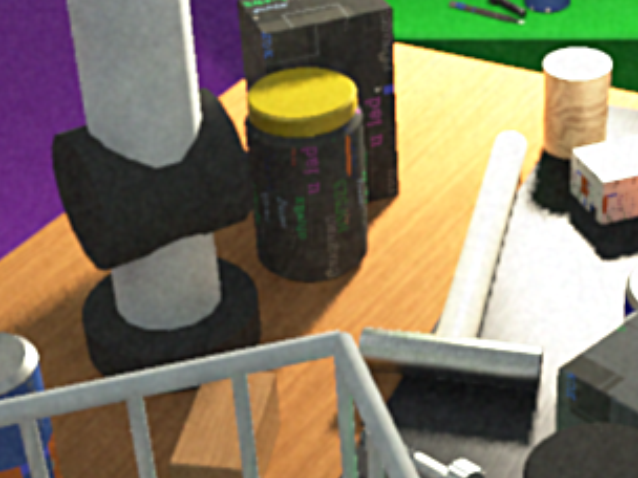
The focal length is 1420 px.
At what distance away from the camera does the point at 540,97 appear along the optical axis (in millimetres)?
1180

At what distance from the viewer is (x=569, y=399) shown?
64.9cm

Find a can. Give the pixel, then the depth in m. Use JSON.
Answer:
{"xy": [1, 453], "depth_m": 0.712}

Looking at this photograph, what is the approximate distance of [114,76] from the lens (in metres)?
0.787

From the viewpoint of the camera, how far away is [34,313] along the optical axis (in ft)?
3.182

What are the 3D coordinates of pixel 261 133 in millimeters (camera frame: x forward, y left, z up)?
(926, 38, 69)

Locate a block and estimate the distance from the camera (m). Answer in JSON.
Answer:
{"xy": [217, 449], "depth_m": 0.782}

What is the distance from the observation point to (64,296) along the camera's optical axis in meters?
0.985

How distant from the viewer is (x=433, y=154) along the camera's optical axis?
1.115 m

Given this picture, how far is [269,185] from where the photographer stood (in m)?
0.939

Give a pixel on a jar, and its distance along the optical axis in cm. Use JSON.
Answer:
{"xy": [307, 175], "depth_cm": 92.6}

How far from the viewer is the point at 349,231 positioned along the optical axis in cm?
96.3
